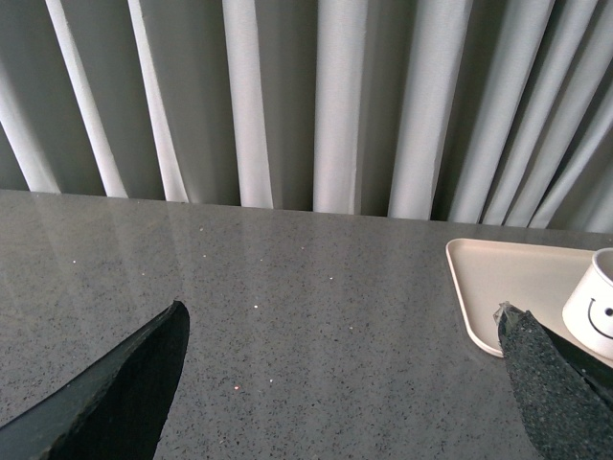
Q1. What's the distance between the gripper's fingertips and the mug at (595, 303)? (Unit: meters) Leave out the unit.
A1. 0.414

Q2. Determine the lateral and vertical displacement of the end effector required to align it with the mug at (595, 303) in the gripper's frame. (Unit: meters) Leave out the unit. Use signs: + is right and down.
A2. 0.291, 0.187

